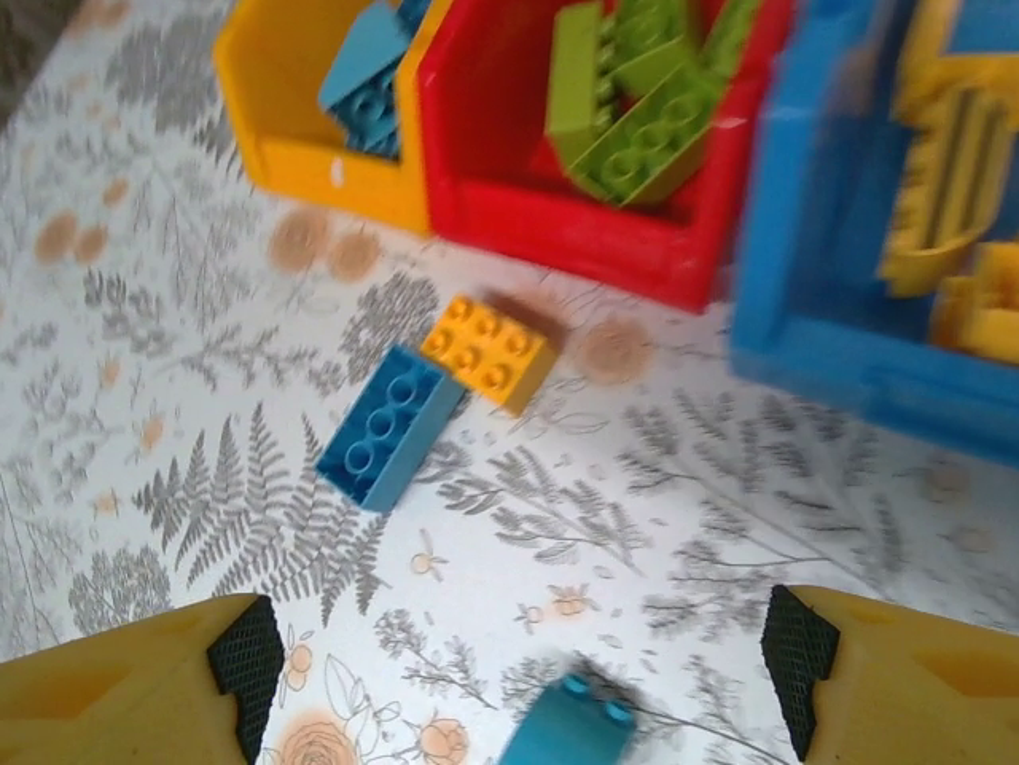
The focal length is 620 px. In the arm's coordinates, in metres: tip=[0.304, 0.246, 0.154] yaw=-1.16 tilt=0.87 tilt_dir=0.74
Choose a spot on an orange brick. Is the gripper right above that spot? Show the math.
Orange brick: pixel (491, 353)
Where the gripper would land: (662, 618)
Offset right in the image ≈ -0.055 m
Offset up in the image ≈ 0.100 m
Image right, in the arm's axes = (cos(yaw), sin(yaw)) = (cos(-1.16), sin(-1.16)) = (0.399, -0.917)
Image up, in the arm's axes = (-sin(yaw), cos(yaw)) = (0.917, 0.399)
Move = offset right × image right + offset up × image up = -0.055 × (0.399, -0.917) + 0.100 × (0.917, 0.399) = (0.070, 0.090) m
New position = tip + move = (0.304, 0.246) + (0.070, 0.090) = (0.374, 0.336) m
Distance to move = √(0.070² + 0.090²) = 0.114 m
Lined up (within 0.02 m)? 0.114 ≥ 0.02, so no
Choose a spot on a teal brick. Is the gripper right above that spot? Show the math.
Teal brick: pixel (572, 719)
Where the gripper would land: (662, 618)
Offset right in the image ≈ -0.028 m
Offset up in the image ≈ -0.030 m
Image right, in the arm's axes = (cos(yaw), sin(yaw)) = (cos(-1.16), sin(-1.16)) = (0.399, -0.917)
Image up, in the arm's axes = (-sin(yaw), cos(yaw)) = (0.917, 0.399)
Move = offset right × image right + offset up × image up = -0.028 × (0.399, -0.917) + (-0.030) × (0.917, 0.399) = (-0.039, 0.014) m
New position = tip + move = (0.304, 0.246) + (-0.039, 0.014) = (0.265, 0.260) m
Distance to move = √((-0.039)² + 0.014²) = 0.041 m
Lined up (within 0.02 m)? 0.041 ≥ 0.02, so no
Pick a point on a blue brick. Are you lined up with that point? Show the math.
Blue brick: pixel (386, 427)
Where the gripper would land: (662, 618)
Offset right in the image ≈ -0.105 m
Offset up in the image ≈ 0.077 m
Image right, in the arm's axes = (cos(yaw), sin(yaw)) = (cos(-1.16), sin(-1.16)) = (0.399, -0.917)
Image up, in the arm's axes = (-sin(yaw), cos(yaw)) = (0.917, 0.399)
Move = offset right × image right + offset up × image up = -0.105 × (0.399, -0.917) + 0.077 × (0.917, 0.399) = (0.029, 0.127) m
New position = tip + move = (0.304, 0.246) + (0.029, 0.127) = (0.333, 0.373) m
Distance to move = √(0.029² + 0.127²) = 0.130 m
Lined up (within 0.02 m)? 0.130 ≥ 0.02, so no
